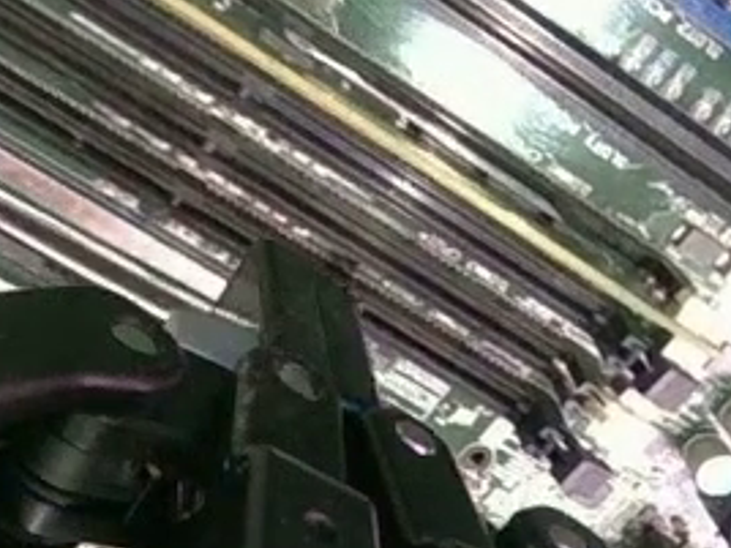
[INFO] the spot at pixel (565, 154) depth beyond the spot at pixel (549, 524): 5.4 cm
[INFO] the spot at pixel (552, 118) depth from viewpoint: 17.8 cm
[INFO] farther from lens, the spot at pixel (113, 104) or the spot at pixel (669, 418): The spot at pixel (669, 418)
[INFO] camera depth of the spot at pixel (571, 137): 18.0 cm
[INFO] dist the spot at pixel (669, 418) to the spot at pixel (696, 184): 5.0 cm
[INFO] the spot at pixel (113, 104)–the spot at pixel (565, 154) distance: 7.2 cm
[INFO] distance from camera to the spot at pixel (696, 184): 17.4 cm
